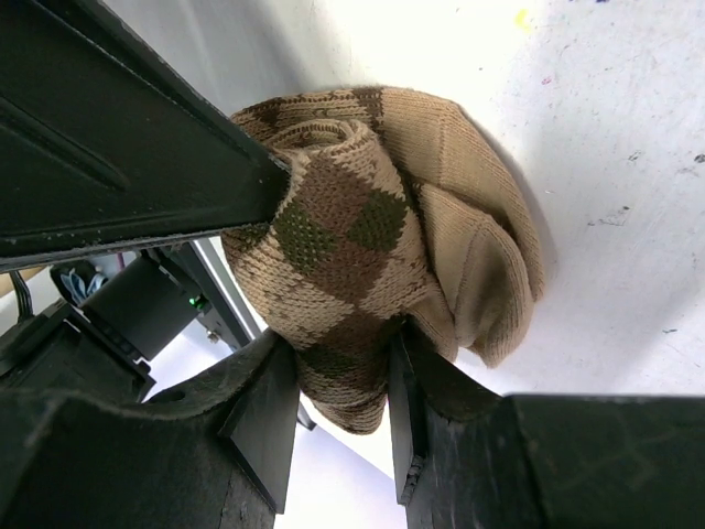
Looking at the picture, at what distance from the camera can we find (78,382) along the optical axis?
251 millimetres

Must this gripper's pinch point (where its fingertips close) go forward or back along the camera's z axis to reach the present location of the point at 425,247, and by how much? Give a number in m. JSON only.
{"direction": "back", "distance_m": 0.037}

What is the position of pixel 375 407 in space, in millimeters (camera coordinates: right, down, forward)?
(4, 45, 133)

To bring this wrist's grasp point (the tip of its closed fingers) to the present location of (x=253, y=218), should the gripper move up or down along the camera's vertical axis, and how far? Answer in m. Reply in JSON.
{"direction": "up", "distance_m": 0.028}

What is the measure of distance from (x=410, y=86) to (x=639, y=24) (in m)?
0.045

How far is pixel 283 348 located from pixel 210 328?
32.7cm

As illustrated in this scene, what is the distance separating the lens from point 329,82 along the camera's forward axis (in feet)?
0.368

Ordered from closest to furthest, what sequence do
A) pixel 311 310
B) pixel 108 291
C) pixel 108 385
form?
pixel 311 310 < pixel 108 385 < pixel 108 291

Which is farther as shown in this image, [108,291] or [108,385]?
[108,291]

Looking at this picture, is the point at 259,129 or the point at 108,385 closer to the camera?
the point at 259,129

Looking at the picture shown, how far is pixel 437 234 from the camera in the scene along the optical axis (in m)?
0.107

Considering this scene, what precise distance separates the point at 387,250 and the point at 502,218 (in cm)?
2.8

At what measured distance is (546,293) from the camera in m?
0.118

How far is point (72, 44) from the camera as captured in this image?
7.2cm

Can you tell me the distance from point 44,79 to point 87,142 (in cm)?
1.1

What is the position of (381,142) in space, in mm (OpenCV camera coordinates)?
(5, -30, 108)

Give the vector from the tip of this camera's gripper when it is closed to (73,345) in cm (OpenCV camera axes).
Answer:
(-16.9, 3.2, 11.0)

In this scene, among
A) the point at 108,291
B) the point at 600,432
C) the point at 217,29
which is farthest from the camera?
the point at 108,291

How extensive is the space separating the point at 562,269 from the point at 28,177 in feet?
0.371

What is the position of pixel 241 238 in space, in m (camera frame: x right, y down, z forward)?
(-0.027, -0.005, 0.098)

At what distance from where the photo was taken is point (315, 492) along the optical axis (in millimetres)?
492

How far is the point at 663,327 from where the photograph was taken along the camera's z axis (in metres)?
0.102

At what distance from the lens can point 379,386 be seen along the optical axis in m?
0.127

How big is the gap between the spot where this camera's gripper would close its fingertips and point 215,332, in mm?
287

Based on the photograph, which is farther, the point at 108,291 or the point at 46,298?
the point at 46,298

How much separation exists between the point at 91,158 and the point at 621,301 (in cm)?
11.7

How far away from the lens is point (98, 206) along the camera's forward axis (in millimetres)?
77
